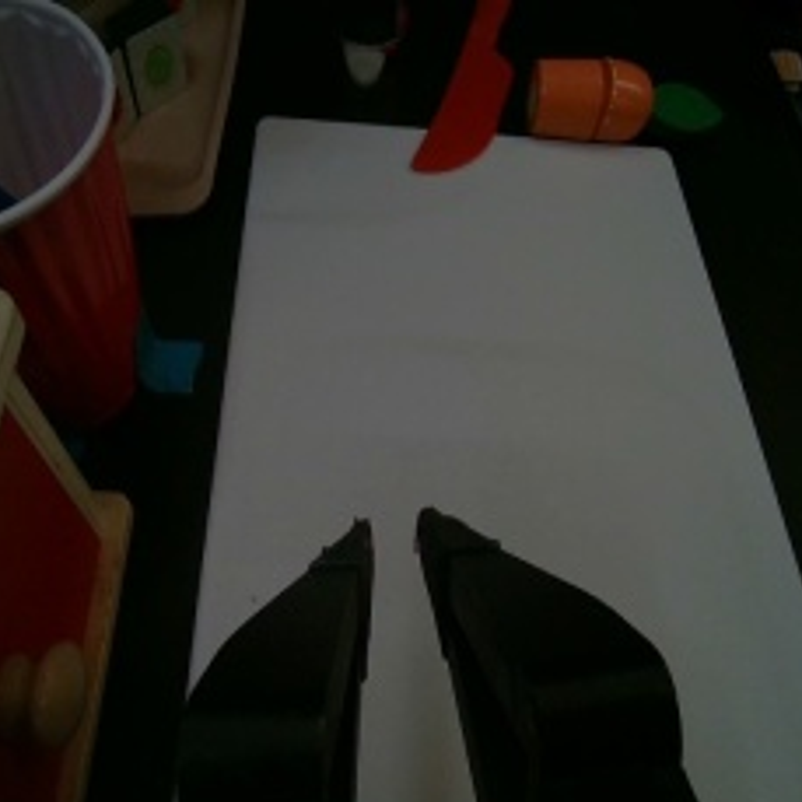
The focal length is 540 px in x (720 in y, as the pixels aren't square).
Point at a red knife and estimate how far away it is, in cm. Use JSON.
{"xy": [467, 89], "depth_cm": 33.1}
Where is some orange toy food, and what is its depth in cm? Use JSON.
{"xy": [593, 99], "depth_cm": 30.2}
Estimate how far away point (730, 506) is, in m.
0.24
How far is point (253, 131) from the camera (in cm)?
30.7
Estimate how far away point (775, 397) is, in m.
0.26
